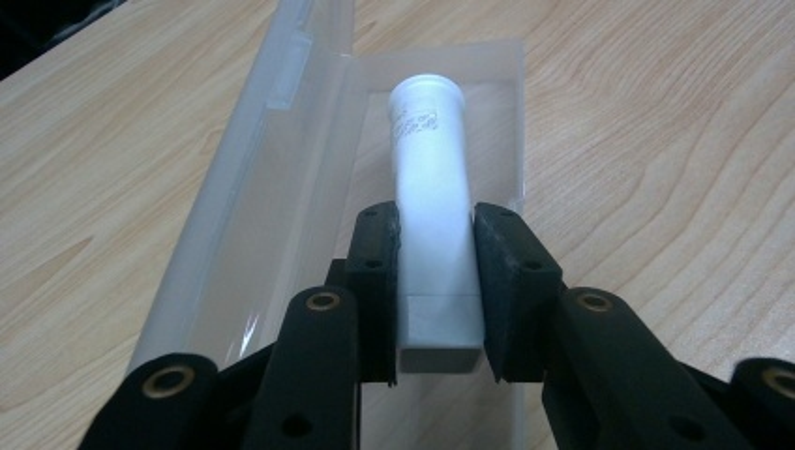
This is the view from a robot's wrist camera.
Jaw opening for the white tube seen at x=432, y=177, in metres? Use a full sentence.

The white tube seen at x=432, y=177 measures 0.018 m across.

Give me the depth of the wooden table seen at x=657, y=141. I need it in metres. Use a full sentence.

Measured from the camera, the wooden table seen at x=657, y=141 is 0.145 m away.

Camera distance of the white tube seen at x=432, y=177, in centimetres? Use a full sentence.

From the viewpoint of this photo, the white tube seen at x=432, y=177 is 10.9 cm away.

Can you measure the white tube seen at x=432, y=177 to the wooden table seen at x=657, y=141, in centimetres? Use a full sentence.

The distance from the white tube seen at x=432, y=177 to the wooden table seen at x=657, y=141 is 9.3 cm.

